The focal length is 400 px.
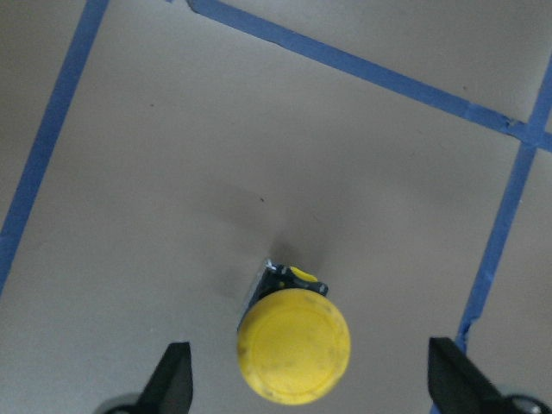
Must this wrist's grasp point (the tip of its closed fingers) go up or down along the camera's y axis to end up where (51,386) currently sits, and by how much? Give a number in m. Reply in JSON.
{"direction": "down", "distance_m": 0.033}

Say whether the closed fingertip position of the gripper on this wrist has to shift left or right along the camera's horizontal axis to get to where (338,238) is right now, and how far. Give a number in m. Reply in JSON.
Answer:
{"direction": "right", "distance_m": 0.021}

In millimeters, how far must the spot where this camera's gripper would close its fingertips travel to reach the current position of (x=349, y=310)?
59

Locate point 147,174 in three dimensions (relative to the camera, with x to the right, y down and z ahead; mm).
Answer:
(-66, -17, 205)

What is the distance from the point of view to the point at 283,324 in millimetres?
137

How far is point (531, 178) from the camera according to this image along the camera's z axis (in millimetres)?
222

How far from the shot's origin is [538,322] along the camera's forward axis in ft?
0.730

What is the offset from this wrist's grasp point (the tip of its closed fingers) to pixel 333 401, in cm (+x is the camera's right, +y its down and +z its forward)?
(1.8, 4.6, 5.2)

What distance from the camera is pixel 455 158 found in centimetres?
21.9

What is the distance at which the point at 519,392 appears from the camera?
0.725 ft

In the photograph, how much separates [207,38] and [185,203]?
0.087 m

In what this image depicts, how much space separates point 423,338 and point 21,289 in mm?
209

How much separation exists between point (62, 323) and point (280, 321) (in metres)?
0.128

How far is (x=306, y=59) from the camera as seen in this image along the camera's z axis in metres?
0.212

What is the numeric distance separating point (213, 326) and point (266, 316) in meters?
0.079

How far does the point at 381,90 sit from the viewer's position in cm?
21.5

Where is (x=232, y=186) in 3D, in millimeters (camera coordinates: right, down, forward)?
(-24, -11, 209)

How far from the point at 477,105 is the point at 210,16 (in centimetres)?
15.1

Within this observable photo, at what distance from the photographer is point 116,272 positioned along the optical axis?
204 millimetres

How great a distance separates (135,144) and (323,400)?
166 mm

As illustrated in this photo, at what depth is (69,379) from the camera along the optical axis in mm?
202

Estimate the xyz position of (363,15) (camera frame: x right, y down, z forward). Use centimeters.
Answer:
(4.6, -10.3, 21.5)
